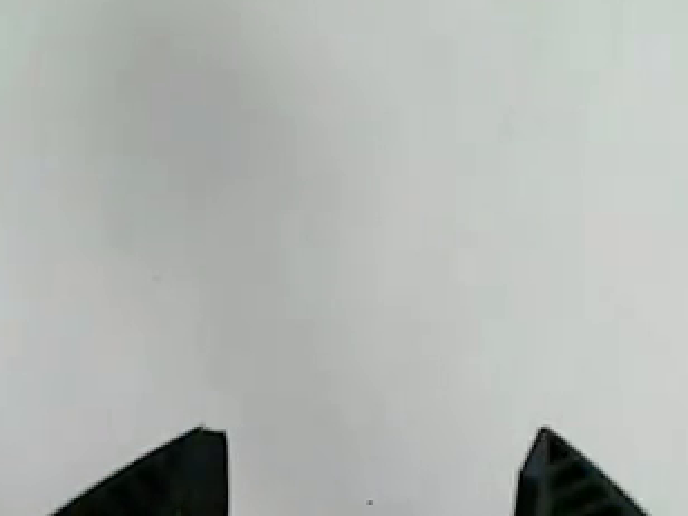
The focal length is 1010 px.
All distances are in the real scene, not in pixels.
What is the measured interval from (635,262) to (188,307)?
0.112 metres

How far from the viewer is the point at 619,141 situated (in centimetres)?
24.4

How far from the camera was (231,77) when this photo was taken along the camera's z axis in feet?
0.900

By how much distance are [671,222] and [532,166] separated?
34 mm

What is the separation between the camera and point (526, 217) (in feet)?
0.808

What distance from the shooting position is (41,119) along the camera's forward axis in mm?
289

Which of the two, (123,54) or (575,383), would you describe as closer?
(575,383)

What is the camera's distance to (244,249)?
0.265 meters

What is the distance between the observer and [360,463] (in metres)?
0.246

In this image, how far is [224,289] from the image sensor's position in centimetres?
26.4

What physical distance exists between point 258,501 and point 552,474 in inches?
5.70

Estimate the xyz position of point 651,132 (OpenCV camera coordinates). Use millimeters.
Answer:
(71, -29, 242)

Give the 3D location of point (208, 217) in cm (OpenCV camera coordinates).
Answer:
(-3.6, -1.1, 26.9)

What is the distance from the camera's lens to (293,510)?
249 millimetres

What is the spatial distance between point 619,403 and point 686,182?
0.173 feet

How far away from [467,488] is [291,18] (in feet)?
0.427

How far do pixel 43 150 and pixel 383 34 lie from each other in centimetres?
10.2

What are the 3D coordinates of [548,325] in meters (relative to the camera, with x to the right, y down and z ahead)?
(0.048, 0.016, 0.241)

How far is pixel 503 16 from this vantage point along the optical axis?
25.6 centimetres
